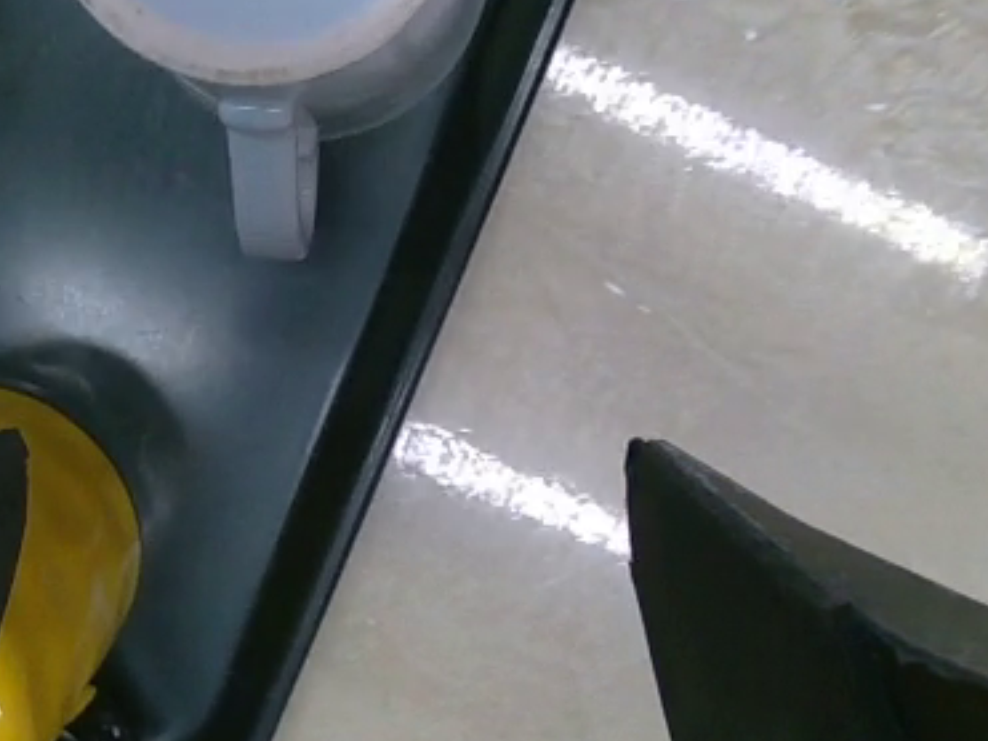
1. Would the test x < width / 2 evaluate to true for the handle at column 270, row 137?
yes
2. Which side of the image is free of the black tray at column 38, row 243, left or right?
right
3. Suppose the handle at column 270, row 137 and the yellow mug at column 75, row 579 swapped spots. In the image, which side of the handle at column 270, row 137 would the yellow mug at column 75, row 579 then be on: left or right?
right
